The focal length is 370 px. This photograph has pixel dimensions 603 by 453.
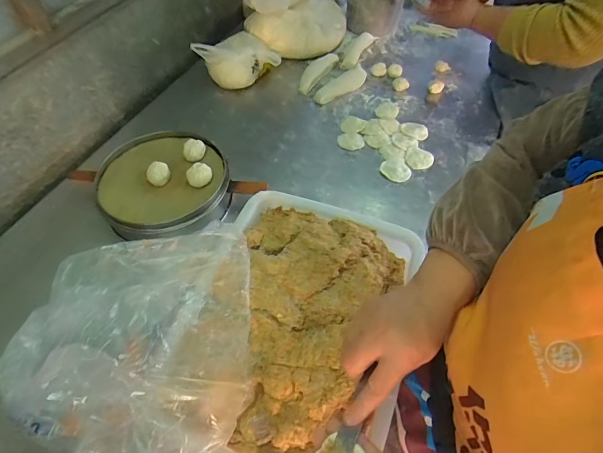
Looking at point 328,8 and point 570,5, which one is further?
point 328,8

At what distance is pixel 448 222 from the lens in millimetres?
373

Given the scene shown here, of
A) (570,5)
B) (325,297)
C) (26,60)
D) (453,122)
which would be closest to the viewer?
(325,297)

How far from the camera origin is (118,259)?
0.459m

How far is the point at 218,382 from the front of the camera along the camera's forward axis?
41.1 centimetres

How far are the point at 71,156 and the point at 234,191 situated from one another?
412 millimetres

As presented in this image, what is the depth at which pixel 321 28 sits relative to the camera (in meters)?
1.041

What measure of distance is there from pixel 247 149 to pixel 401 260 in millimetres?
438

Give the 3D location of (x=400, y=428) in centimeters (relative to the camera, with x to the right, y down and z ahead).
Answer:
(11.5, 23.5, 43.6)

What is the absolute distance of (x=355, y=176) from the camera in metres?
0.786

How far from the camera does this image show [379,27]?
107.1cm

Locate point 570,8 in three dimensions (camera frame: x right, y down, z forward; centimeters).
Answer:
(42.6, -34.6, 59.4)

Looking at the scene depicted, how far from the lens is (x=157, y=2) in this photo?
0.936 metres

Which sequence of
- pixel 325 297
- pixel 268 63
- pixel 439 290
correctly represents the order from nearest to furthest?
pixel 439 290 < pixel 325 297 < pixel 268 63

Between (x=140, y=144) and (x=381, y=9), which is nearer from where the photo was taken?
(x=140, y=144)

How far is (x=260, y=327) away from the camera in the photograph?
1.570ft

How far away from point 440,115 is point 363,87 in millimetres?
211

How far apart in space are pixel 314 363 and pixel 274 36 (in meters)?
0.917

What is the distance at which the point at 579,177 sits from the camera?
0.867 ft

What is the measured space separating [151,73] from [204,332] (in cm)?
77.7

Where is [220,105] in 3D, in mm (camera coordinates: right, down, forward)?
(-193, -290, 898)

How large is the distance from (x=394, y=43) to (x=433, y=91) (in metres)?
0.253

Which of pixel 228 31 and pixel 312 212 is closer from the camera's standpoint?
pixel 312 212
